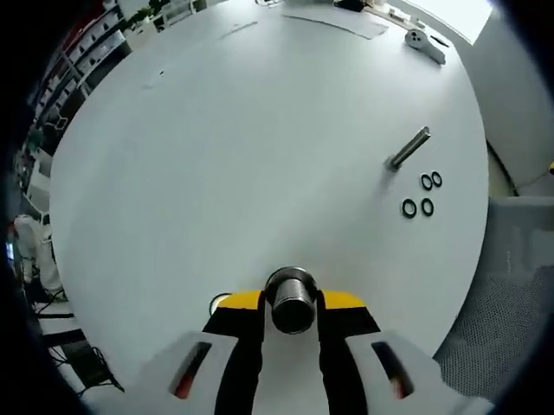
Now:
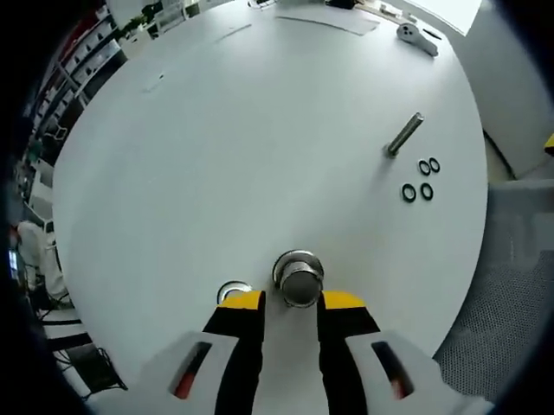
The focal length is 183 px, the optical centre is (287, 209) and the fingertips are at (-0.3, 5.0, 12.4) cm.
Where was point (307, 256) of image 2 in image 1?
[301, 273]
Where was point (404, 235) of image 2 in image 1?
[402, 251]
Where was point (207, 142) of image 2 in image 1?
[206, 143]
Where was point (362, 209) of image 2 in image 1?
[361, 223]
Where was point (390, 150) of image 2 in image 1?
[394, 162]
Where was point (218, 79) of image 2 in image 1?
[220, 78]
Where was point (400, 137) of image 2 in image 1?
[405, 151]
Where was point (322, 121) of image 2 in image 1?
[324, 127]
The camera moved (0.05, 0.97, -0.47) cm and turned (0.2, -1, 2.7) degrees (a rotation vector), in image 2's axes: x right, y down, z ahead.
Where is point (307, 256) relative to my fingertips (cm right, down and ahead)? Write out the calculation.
Match in image 1: (301, 273)
Lens distortion: too large to triangulate
Estimated depth ≈ 13.5 cm
Right of the camera = (x - centre x) × depth / focal length = (307 - 287) × 13.5 / 183 = 1.5 cm
Down from the camera = (y - centre y) × depth / focal length = (256 - 209) × 13.5 / 183 = 3.5 cm
From the fingertips = (right, down, depth) - fingertips = (1.5, 3.5, 13.5) - (-0.3, 5.0, 12.4) = (1.8, -1.5, 1.1) cm
Would closing now pinch that exact spot? maybe
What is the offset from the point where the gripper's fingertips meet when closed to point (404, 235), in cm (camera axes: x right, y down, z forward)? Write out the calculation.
Match in image 1: (402, 251)
Lens distortion: too large to triangulate
Estimated depth ≈ 14.2 cm
Right of the camera ≈ 10.7 cm
Down from the camera ≈ 2.4 cm
From the fingertips = (right, down, depth) - fingertips = (10.7, 2.4, 14.2) - (-0.3, 5.0, 12.4) = (11.0, -2.6, 1.8) cm
Would closing now pinch that exact spot? no
